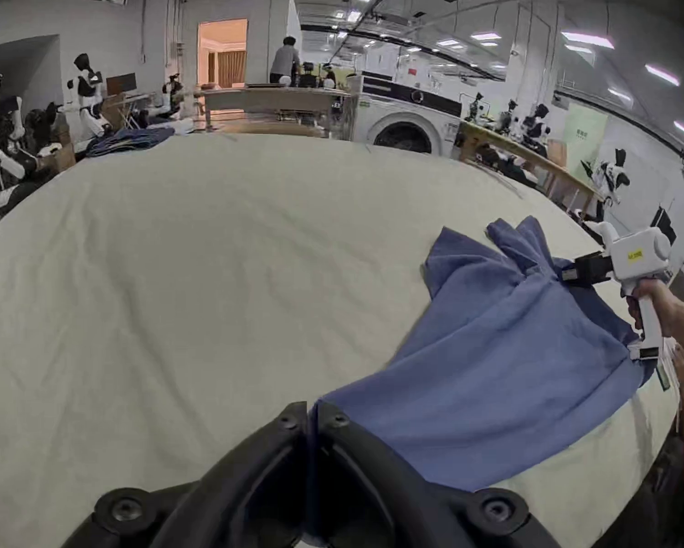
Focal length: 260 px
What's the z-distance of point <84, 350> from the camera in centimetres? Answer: About 13.9cm.
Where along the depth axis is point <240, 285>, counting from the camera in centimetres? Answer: About 23.8cm.
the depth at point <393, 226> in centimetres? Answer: About 39.1cm.
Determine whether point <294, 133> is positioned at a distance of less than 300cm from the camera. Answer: Yes.
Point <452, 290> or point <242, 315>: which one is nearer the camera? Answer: Point <242, 315>.
